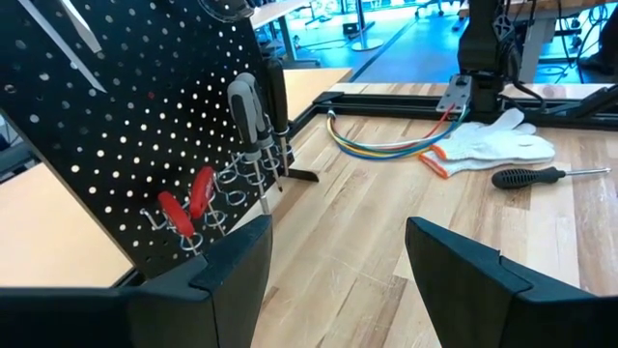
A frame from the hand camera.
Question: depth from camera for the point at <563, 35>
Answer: Around 102.1 in

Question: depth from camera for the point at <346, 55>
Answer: Around 148.1 in

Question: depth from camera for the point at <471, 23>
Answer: Around 19.6 in

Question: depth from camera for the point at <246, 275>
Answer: Around 3.1 in

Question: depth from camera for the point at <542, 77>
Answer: Around 93.5 in

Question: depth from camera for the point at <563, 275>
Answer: Around 12.9 in

